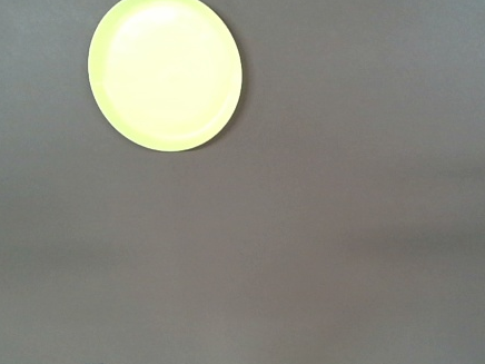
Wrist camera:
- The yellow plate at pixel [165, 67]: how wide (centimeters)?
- 18.9 cm
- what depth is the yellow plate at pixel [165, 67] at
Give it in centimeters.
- 53.2 cm
